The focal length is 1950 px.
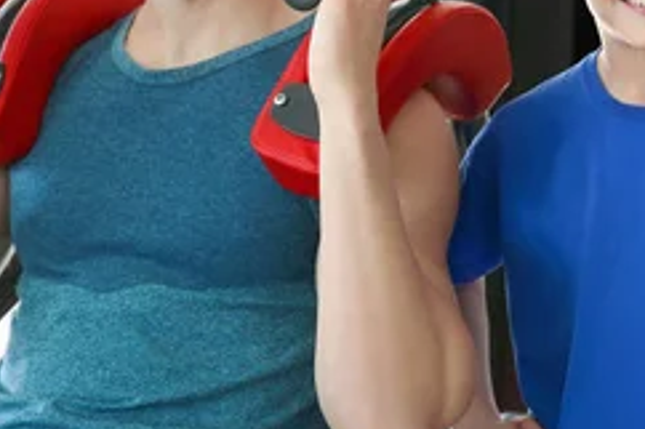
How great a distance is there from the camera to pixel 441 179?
5.40 feet

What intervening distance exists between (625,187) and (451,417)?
237 millimetres

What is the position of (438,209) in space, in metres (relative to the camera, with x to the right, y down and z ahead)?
(0.10, 0.00, 1.64)

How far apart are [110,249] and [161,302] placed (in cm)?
7

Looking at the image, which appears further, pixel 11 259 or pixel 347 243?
pixel 11 259

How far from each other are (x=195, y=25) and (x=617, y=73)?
1.26 ft

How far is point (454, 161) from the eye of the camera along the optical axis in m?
1.66

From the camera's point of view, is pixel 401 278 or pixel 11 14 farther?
pixel 11 14

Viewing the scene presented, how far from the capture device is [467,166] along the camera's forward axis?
1696 millimetres

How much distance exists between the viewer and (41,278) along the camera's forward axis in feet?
5.68

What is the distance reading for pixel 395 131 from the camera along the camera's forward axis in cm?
164

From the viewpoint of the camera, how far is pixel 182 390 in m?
1.62

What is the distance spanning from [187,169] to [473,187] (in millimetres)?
247

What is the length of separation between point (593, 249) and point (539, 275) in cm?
6

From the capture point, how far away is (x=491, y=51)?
5.71 ft

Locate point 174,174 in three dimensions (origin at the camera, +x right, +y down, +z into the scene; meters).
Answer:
(-0.13, -0.03, 1.67)

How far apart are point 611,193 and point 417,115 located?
0.18 metres

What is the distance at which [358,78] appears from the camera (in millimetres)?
1485

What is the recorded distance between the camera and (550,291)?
63.9 inches

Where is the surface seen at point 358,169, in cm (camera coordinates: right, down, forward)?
(3, -3, 147)
